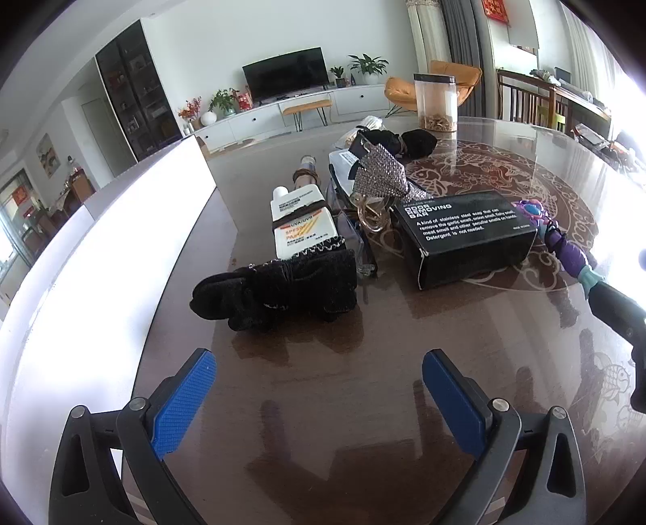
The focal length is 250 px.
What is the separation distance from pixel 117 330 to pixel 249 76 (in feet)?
9.983

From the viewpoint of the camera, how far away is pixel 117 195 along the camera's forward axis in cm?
16.9

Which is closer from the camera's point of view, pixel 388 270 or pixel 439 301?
pixel 439 301

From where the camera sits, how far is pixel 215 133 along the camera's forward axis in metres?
2.366

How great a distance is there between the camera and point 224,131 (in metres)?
2.373

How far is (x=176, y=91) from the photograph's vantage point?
1969 millimetres

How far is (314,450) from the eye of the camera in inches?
4.31

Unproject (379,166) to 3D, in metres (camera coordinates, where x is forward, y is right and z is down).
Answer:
(0.163, 0.045, -0.082)

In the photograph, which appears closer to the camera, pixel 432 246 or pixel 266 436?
pixel 266 436

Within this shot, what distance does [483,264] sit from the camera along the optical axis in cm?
14.8

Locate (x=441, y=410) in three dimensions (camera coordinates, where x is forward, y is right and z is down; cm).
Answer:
(8.5, 5.3, 5.5)

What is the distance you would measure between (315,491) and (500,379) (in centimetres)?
12.0

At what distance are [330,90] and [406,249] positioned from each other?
2.799 m

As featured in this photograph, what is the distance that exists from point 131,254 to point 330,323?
0.185 meters

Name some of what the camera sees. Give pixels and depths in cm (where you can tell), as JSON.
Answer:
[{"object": "long white bin", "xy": [101, 250]}, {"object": "black gloves", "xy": [283, 290], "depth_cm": 14.7}]

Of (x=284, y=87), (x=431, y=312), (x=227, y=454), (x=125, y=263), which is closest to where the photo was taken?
(x=227, y=454)

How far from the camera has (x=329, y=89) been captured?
7.105ft

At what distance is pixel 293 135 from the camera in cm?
50.0
